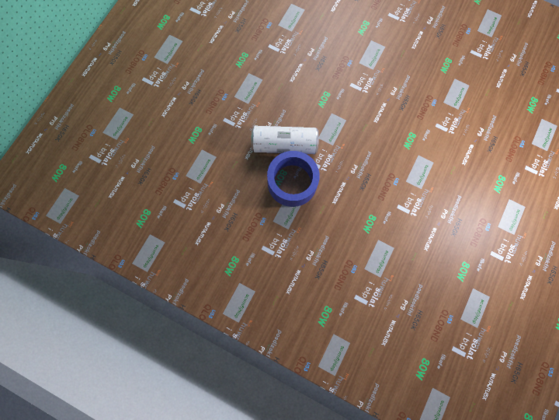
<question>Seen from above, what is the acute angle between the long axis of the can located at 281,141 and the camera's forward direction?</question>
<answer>89 deg</answer>
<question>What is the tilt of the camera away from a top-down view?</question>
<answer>14 deg</answer>
